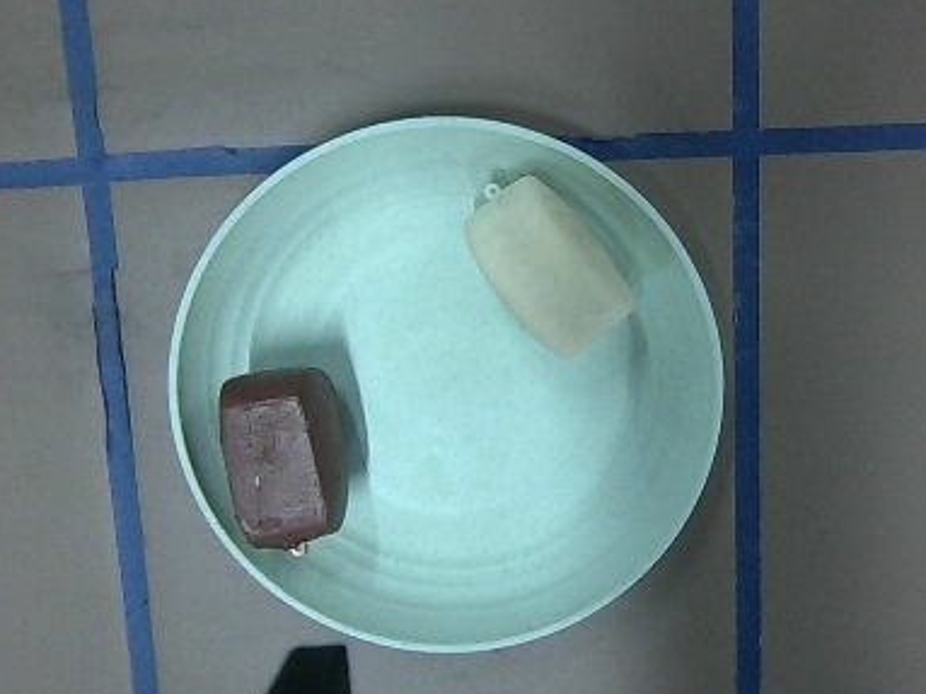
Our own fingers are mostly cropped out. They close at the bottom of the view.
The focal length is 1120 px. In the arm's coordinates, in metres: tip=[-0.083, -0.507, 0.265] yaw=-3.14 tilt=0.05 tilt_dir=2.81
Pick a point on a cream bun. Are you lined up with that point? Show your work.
Cream bun: at (547, 264)
Going straight down, the gripper lands at: (607, 339)
Gap right in the picture ≈ -0.021 m
Gap up in the picture ≈ 0.029 m
Picture right, in the arm's axes = (cos(yaw), sin(yaw)) = (cos(-3.14), sin(-3.14)) = (-1.000, -0.002)
Picture up, in the arm's axes = (-sin(yaw), cos(yaw)) = (0.002, -1.000)
Move = gap right · picture right + gap up · picture up = -0.021 · (-1.000, -0.002) + 0.029 · (0.002, -1.000) = (0.021, -0.029) m
New position = tip + move = (-0.083, -0.507) + (0.021, -0.029) = (-0.062, -0.536) m
Distance to move = √(0.021² + (-0.029)²) = 0.036 m
Lined up (within 0.02 m)? 0.036 ≥ 0.02, so no
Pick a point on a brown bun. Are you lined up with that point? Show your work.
Brown bun: at (286, 453)
Going straight down, the gripper lands at: (607, 339)
Gap right in the picture ≈ -0.113 m
Gap up in the picture ≈ -0.034 m
Picture right, in the arm's axes = (cos(yaw), sin(yaw)) = (cos(-3.14), sin(-3.14)) = (-1.000, -0.002)
Picture up, in the arm's axes = (-sin(yaw), cos(yaw)) = (0.002, -1.000)
Move = gap right · picture right + gap up · picture up = -0.113 · (-1.000, -0.002) + (-0.034) · (0.002, -1.000) = (0.113, 0.034) m
New position = tip + move = (-0.083, -0.507) + (0.113, 0.034) = (0.030, -0.473) m
Distance to move = √(0.113² + 0.034²) = 0.118 m
Lined up (within 0.02 m)? 0.118 ≥ 0.02, so no
